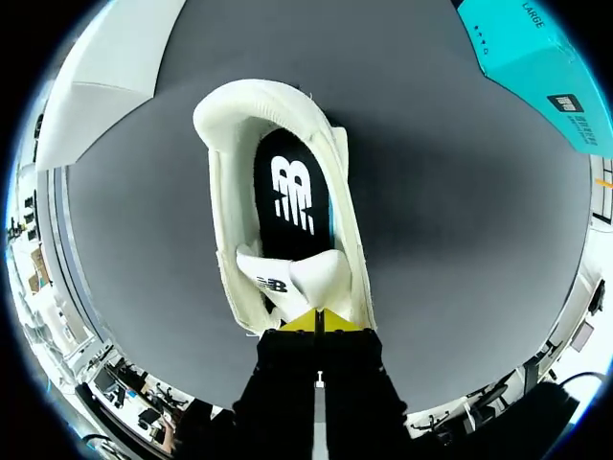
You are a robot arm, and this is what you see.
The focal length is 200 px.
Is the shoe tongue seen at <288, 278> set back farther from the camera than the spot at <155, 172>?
no
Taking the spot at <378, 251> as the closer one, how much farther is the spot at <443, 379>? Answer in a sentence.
From the viewpoint, the spot at <443, 379> is farther than the spot at <378, 251> by approximately 8.3 cm.
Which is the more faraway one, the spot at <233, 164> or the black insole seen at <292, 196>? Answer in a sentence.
Out of the spot at <233, 164> and the black insole seen at <292, 196>, the one further from the camera is the black insole seen at <292, 196>.
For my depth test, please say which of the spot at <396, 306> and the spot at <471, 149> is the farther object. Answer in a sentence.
Of the two, the spot at <396, 306> and the spot at <471, 149>, the farther is the spot at <396, 306>.
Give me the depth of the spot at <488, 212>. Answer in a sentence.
From the lens, the spot at <488, 212> is about 17.3 cm away.
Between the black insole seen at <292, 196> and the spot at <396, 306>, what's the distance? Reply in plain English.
Straight-line distance, the black insole seen at <292, 196> to the spot at <396, 306>: 16.8 cm.
